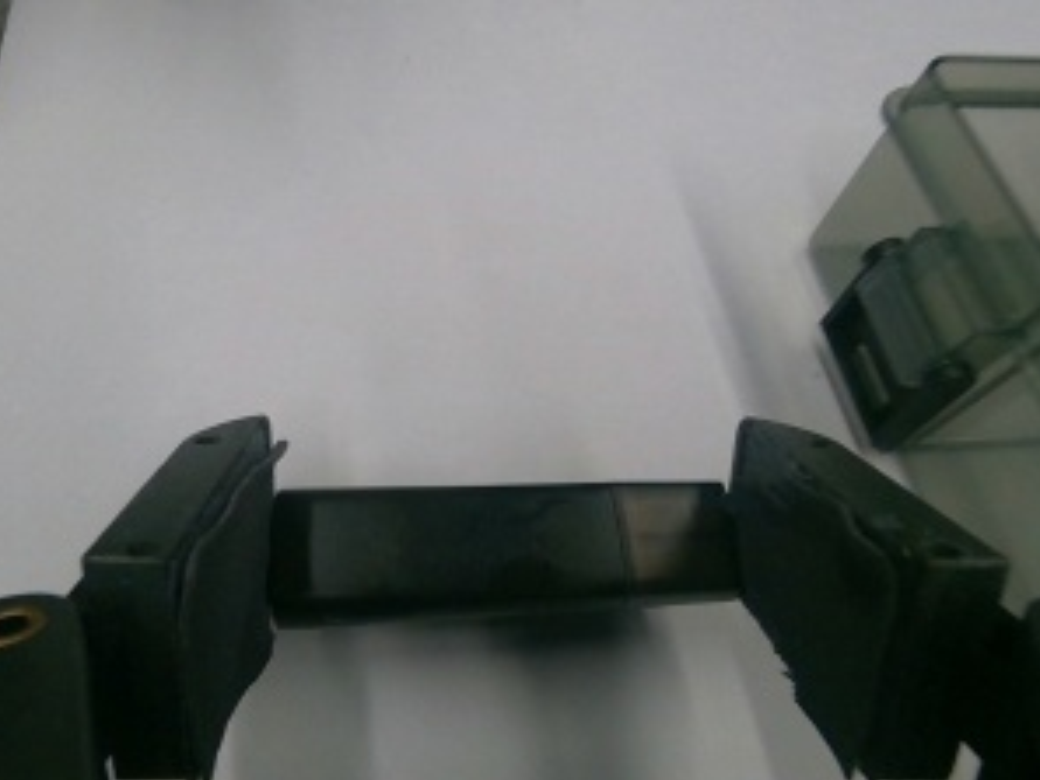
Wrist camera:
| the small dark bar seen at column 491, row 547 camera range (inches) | 3.4 |
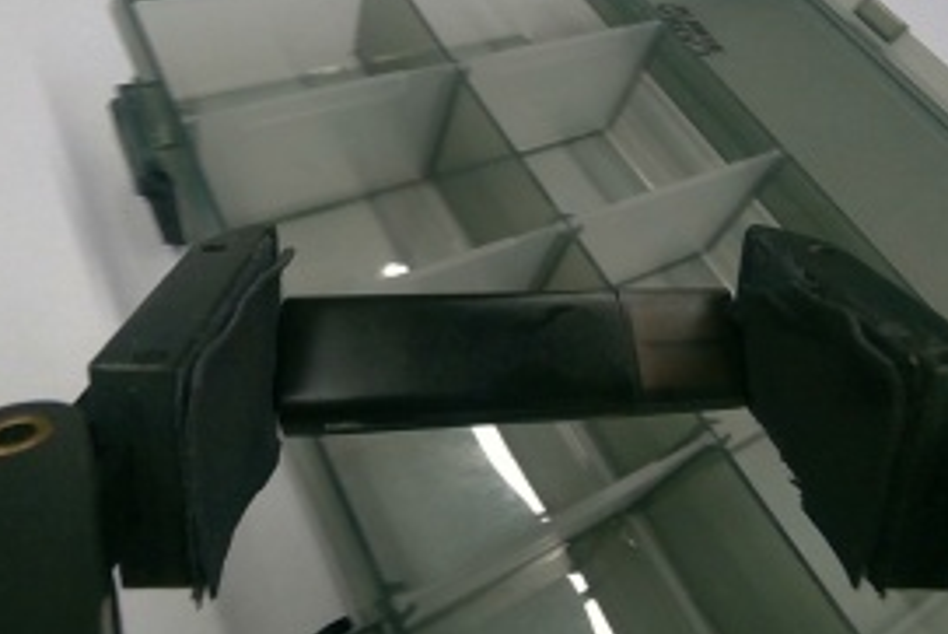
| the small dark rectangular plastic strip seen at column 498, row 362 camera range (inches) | 3.3 |
